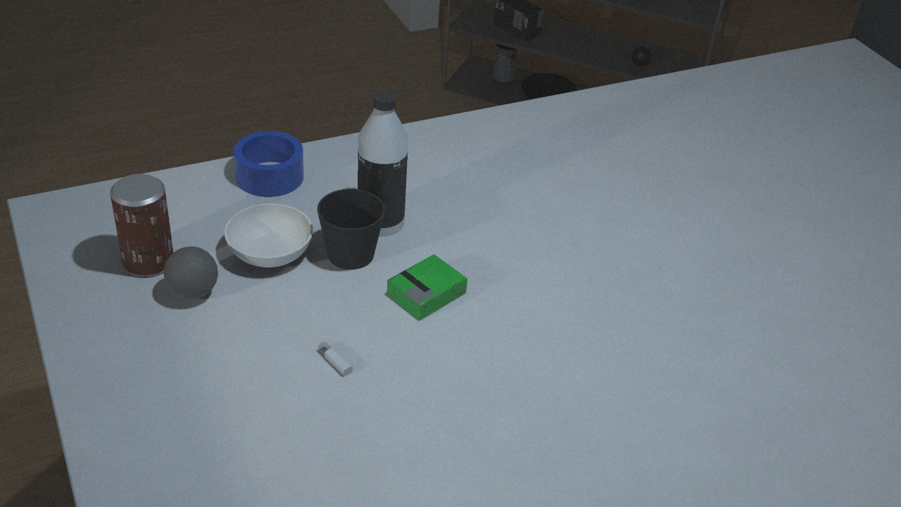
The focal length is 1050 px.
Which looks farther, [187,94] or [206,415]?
[187,94]

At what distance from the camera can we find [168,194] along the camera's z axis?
1.502 meters

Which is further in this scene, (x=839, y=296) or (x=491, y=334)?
(x=839, y=296)

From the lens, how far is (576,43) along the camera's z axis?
10.046ft

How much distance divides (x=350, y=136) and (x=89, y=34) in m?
2.021

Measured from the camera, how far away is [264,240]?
1.432m

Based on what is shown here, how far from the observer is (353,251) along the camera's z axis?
1375 millimetres

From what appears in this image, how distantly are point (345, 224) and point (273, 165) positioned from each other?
150 mm

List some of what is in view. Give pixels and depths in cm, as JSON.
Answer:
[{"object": "cup", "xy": [350, 215], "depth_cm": 142.8}, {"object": "plug", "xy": [335, 358], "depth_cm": 126.0}]

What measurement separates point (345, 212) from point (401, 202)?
0.259ft

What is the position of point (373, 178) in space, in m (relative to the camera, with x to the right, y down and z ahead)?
(-0.103, -0.100, 1.400)

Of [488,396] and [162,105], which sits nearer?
[488,396]

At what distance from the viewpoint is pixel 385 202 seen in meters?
1.424

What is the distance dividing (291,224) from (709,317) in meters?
0.575

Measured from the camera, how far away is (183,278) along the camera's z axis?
129.5 cm

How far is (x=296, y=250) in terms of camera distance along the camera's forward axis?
1366 mm

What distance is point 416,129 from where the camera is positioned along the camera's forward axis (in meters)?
1.674

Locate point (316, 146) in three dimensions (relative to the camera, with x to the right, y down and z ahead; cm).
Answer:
(-20.6, -16.4, 161.9)
